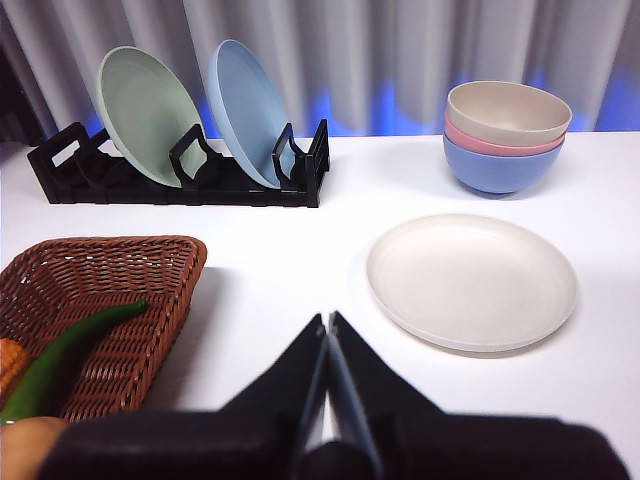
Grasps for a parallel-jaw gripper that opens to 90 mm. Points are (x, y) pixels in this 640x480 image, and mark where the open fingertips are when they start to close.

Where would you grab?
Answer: [[442, 307], [463, 380]]

